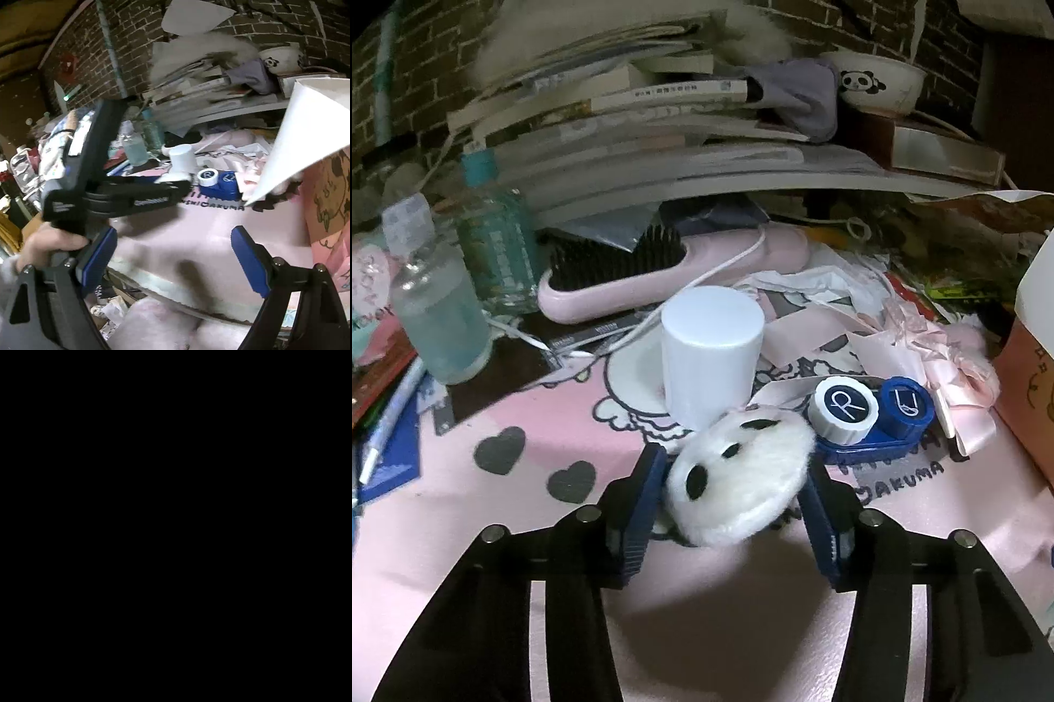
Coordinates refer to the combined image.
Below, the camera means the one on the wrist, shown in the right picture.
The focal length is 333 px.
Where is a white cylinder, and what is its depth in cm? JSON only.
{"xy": [710, 353], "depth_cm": 11.1}
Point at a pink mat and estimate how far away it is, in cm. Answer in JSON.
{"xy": [520, 503], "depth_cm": 11.0}
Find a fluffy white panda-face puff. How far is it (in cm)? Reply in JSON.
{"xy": [739, 478], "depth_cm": 9.6}
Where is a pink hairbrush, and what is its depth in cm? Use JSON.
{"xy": [666, 269], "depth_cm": 19.0}
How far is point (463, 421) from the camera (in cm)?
13.1
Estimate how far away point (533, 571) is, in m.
0.061
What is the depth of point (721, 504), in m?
0.093
